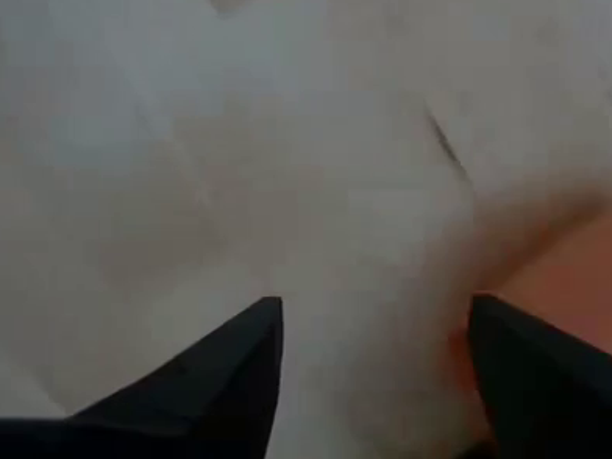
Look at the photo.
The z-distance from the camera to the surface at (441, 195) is 19.9 centimetres.
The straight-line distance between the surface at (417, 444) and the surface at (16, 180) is 18.7 centimetres.
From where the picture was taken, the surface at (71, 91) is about 18.1 centimetres away.
